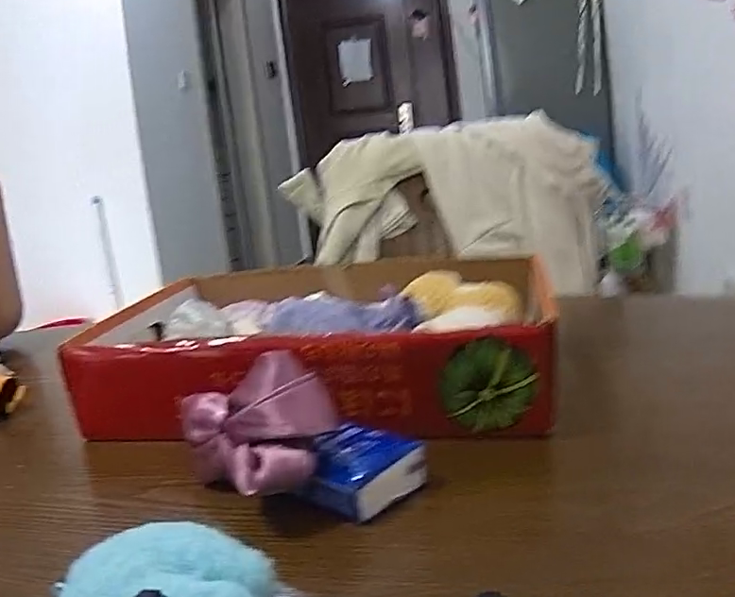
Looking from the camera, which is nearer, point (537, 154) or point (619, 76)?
point (537, 154)

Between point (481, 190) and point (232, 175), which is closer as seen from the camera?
point (481, 190)

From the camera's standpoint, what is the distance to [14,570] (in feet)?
0.971

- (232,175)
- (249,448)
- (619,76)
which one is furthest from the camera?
(232,175)

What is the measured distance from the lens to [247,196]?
13.522 ft

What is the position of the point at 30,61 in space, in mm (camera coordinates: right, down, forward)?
(-1424, -1100, 2713)

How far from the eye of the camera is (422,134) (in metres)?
1.228

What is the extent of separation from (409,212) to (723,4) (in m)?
0.822

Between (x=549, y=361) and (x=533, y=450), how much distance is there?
50mm

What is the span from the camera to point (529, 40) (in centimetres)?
280.7

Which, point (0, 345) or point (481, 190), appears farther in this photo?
point (481, 190)

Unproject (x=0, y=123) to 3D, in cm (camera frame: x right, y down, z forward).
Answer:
(-161.3, -86.1, 280.8)

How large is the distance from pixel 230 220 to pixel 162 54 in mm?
1099

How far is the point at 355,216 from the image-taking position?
1.217 metres

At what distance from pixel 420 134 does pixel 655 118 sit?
1.177 metres

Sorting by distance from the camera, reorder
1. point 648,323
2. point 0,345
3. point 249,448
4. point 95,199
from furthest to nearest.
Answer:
point 95,199 → point 0,345 → point 648,323 → point 249,448

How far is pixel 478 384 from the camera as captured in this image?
38.5cm

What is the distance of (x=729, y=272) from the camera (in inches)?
55.27

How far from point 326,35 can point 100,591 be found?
4.716 metres

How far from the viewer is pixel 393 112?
4.592 meters

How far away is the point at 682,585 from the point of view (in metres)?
0.245

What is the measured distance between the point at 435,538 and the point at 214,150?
3.499 metres

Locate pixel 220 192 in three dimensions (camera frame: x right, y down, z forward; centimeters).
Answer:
(-75.8, -57.3, 363.0)
